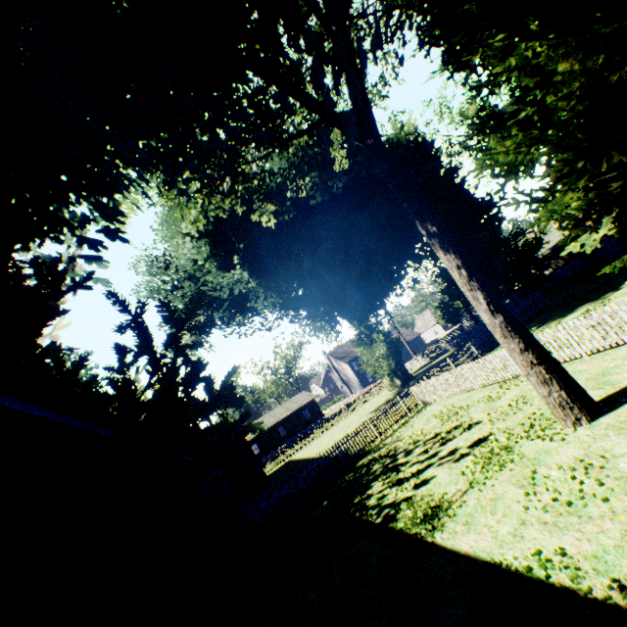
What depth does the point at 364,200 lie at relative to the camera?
2341 cm

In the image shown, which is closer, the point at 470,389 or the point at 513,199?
the point at 513,199

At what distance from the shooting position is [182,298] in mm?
36688

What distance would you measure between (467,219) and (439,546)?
34.2m

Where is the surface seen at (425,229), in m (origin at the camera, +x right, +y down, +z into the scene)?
(3.07, -2.29, 8.58)

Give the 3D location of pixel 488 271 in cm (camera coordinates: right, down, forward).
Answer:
(1863, -444, 3341)

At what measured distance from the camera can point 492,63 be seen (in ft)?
36.2

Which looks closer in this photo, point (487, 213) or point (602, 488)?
point (602, 488)

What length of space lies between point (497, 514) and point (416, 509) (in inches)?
95.4

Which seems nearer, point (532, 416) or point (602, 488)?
point (602, 488)

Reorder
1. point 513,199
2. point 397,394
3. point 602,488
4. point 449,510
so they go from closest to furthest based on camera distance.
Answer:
point 602,488 < point 449,510 < point 513,199 < point 397,394

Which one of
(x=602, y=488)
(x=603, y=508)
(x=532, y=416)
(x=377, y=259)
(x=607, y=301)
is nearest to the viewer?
(x=603, y=508)

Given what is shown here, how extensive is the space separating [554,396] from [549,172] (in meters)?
8.23

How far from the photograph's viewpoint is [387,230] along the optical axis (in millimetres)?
28703

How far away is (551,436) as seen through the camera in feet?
24.4

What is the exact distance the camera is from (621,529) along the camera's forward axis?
4.33 metres

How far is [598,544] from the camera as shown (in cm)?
434

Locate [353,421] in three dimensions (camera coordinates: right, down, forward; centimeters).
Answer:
(407, 1109, 3212)

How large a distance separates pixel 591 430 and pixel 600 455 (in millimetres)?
1216

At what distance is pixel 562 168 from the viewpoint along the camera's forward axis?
9656mm

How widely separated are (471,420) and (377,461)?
4598mm

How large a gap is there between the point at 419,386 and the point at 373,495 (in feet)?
29.6

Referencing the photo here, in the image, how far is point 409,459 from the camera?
11.9 metres
